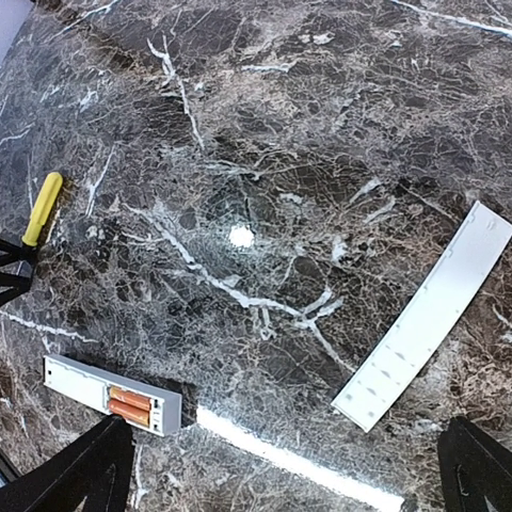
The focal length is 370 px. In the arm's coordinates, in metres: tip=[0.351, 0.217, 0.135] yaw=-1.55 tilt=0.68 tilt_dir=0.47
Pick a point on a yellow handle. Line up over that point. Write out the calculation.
Yellow handle: pixel (46, 200)
Spot straight below the gripper: (356, 373)
Offset right in the picture ≈ -0.300 m
Offset up in the picture ≈ 0.146 m
Picture right, in the arm's axes = (cos(yaw), sin(yaw)) = (cos(-1.55), sin(-1.55)) = (0.021, -1.000)
Picture up, in the arm's axes = (-sin(yaw), cos(yaw)) = (1.000, 0.021)
Move = offset right × picture right + offset up × picture up = -0.300 × (0.021, -1.000) + 0.146 × (1.000, 0.021) = (0.140, 0.303) m
Goal = tip + move = (0.351, 0.217) + (0.140, 0.303) = (0.491, 0.520) m
Distance to move = √(0.140² + 0.303²) = 0.334 m
Lined up before the move (within 0.02 m)? 0.334 ≥ 0.02, so no
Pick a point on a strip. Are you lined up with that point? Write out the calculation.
Strip: pixel (457, 277)
Spot straight below the gripper: (356, 373)
Offset right in the picture ≈ 0.061 m
Offset up in the picture ≈ 0.054 m
Picture right, in the arm's axes = (cos(yaw), sin(yaw)) = (cos(-1.55), sin(-1.55)) = (0.021, -1.000)
Picture up, in the arm's axes = (-sin(yaw), cos(yaw)) = (1.000, 0.021)
Move = offset right × picture right + offset up × picture up = 0.061 × (0.021, -1.000) + 0.054 × (1.000, 0.021) = (0.055, -0.060) m
Goal = tip + move = (0.351, 0.217) + (0.055, -0.060) = (0.406, 0.157) m
Distance to move = √(0.055² + (-0.060)²) = 0.081 m
Lined up (within 0.02 m)? 0.081 ≥ 0.02, so no
